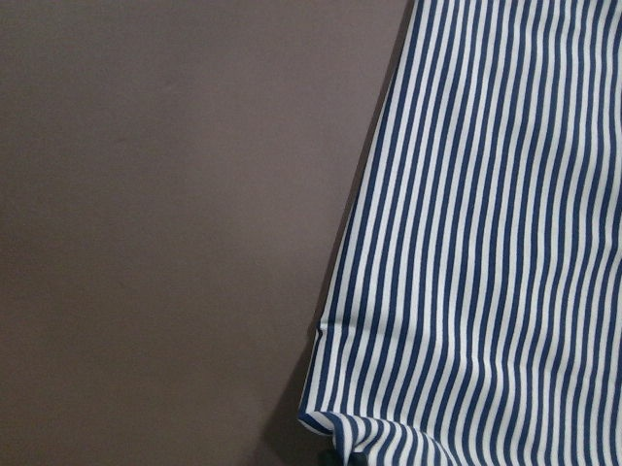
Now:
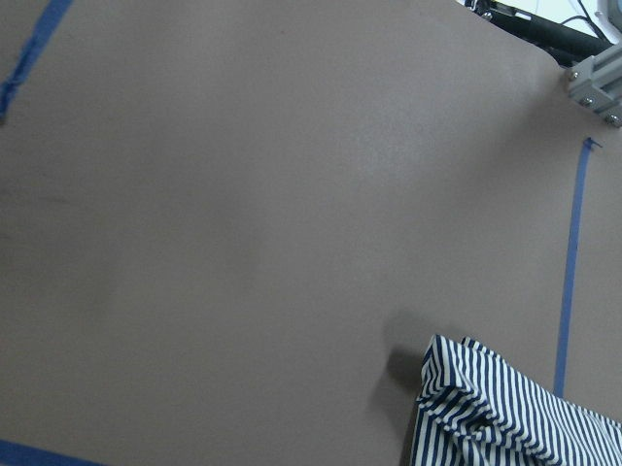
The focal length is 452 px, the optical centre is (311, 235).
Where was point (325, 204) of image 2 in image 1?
out of view
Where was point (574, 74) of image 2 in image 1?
out of view
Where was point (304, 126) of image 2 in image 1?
out of view
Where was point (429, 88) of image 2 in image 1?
out of view
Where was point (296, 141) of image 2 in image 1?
out of view
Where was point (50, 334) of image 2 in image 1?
out of view
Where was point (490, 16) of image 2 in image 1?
out of view
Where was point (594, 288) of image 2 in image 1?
out of view
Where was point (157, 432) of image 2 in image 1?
out of view
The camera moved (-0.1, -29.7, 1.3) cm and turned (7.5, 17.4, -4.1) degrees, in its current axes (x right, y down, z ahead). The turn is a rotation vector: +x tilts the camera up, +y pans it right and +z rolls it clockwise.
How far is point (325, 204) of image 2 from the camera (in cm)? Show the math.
In image 1: out of view, so can't triangulate
Depth by eye ≈ 29.5 cm
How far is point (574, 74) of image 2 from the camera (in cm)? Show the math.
In image 1: out of view, so can't triangulate
Depth by eye ≈ 39.4 cm
